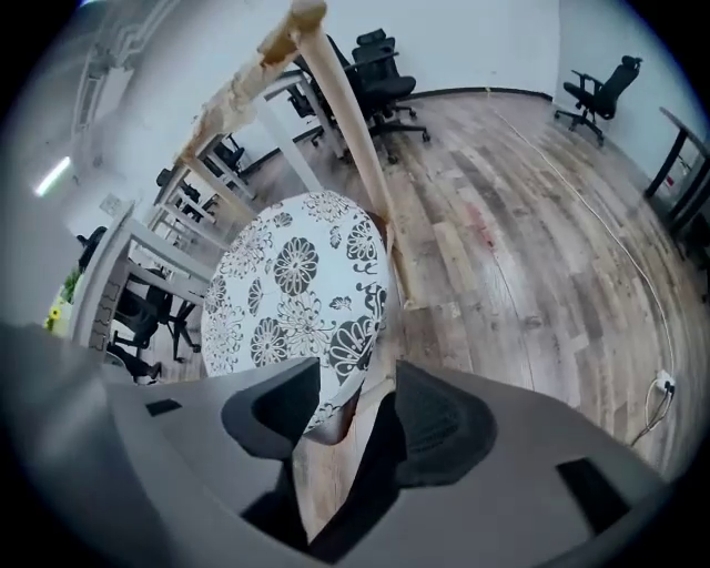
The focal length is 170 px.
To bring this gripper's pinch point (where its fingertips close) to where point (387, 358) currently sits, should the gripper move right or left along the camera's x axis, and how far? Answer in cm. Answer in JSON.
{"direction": "right", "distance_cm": 11.4}

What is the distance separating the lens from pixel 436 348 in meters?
0.504

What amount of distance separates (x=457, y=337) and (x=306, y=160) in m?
1.994

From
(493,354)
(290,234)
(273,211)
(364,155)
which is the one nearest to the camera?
(364,155)

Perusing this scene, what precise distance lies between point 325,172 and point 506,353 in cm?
157.9

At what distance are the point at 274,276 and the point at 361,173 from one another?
0.661 feet

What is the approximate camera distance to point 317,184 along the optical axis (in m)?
0.816

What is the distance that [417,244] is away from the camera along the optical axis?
0.681m

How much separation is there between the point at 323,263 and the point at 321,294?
1.80 inches

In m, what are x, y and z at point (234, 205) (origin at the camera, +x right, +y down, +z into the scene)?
(-0.295, -0.176, 0.336)

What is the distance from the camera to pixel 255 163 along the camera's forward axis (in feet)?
7.481

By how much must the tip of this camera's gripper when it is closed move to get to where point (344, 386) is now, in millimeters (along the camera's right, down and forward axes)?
(-6, 64, 57)

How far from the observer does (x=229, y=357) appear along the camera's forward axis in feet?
0.712

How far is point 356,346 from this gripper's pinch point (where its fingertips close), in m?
0.075

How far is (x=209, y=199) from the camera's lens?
2.468 metres

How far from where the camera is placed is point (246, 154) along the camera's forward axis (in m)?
2.128

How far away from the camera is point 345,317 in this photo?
19.3 cm

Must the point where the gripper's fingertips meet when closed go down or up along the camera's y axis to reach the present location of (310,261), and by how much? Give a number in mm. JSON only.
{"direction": "up", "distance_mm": 79}

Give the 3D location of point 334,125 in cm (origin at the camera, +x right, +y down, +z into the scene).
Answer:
(-24.8, -169.5, 147.7)

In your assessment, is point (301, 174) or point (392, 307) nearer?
point (392, 307)

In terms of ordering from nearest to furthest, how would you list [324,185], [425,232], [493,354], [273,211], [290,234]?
1. [290,234]
2. [273,211]
3. [493,354]
4. [425,232]
5. [324,185]

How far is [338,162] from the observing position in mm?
1252

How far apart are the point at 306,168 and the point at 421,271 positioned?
71.9cm

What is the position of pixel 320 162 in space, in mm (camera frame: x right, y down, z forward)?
(-348, -1099, 1387)

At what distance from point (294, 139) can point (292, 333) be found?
299.0 cm

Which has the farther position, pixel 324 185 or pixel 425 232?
pixel 324 185
